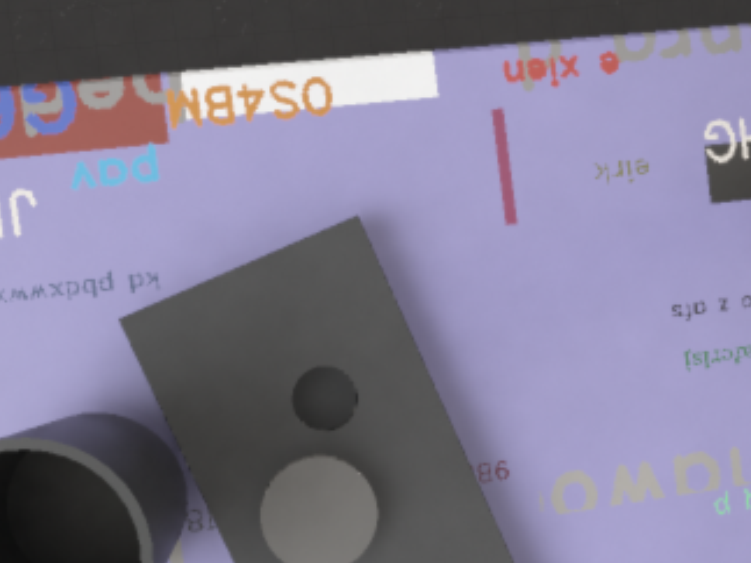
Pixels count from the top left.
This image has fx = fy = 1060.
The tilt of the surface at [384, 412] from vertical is 90 degrees.
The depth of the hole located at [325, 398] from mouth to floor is 1.1 cm.
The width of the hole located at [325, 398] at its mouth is 2.4 cm.
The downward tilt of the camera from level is 83 degrees.
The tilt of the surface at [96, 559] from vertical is 90 degrees.
